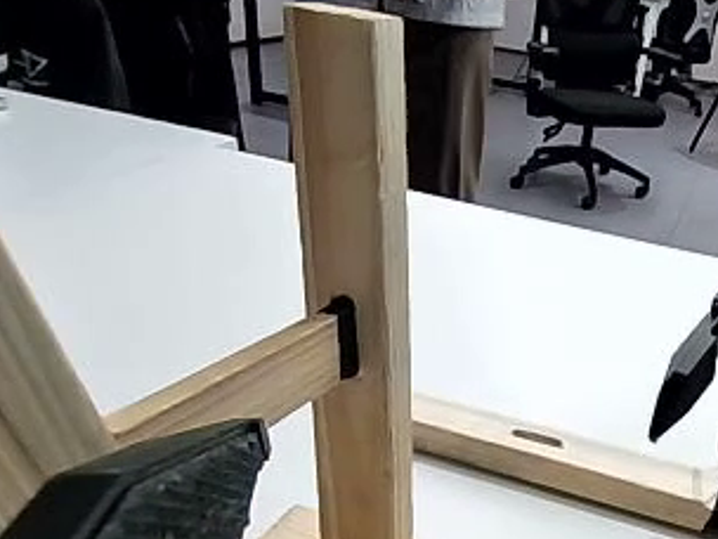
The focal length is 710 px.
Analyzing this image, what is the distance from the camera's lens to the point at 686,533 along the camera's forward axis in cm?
34.8

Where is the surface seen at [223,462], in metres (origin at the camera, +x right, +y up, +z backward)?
(-0.017, -0.024, -0.088)

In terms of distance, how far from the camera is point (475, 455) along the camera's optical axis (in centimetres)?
39.0

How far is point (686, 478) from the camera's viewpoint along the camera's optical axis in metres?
0.35

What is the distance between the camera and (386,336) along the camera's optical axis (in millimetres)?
261

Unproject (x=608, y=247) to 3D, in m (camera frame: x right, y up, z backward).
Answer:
(0.248, 0.024, -0.698)

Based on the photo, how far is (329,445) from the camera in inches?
11.04

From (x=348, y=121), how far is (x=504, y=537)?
22.3 cm

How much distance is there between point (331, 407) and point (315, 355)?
3.9 cm

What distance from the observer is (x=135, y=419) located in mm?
185

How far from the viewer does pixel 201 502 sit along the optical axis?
0.08m

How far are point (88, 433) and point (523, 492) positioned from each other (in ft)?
0.93

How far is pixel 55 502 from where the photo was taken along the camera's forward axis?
0.07m

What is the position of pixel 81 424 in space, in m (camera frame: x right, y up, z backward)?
(-0.055, -0.032, -0.151)

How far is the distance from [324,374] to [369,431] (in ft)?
0.12

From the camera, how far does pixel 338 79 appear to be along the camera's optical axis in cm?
24.9
